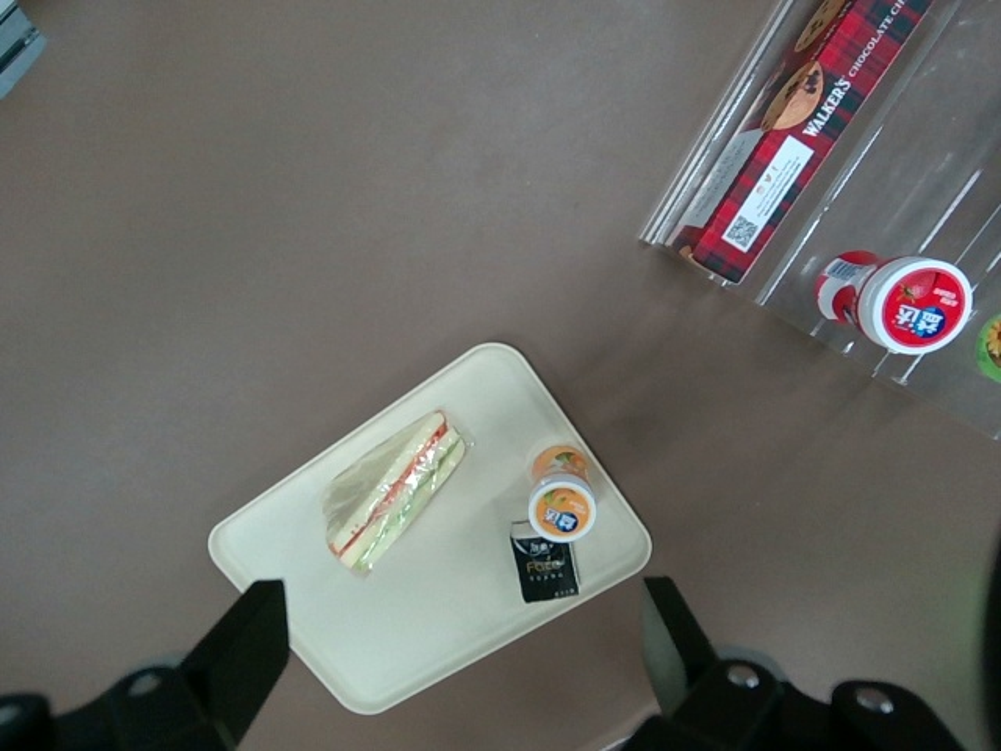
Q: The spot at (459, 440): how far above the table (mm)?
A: 23 mm
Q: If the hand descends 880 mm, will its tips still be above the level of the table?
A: no
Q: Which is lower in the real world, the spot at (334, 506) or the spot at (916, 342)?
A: the spot at (334, 506)
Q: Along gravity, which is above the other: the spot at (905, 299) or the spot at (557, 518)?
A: the spot at (905, 299)
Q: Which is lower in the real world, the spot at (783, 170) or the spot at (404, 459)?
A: the spot at (404, 459)
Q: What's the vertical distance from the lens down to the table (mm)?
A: 546 mm
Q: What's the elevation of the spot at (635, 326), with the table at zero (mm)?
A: 0 mm
